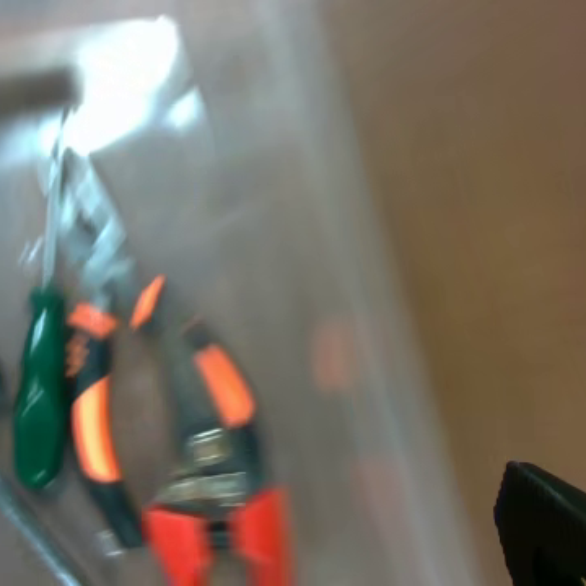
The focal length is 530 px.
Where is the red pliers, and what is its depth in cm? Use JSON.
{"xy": [215, 511], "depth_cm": 17.9}
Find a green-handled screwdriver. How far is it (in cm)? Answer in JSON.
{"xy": [41, 406], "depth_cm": 17.4}
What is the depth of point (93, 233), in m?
0.199
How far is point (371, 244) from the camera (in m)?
0.217
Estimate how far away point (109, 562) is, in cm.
19.3
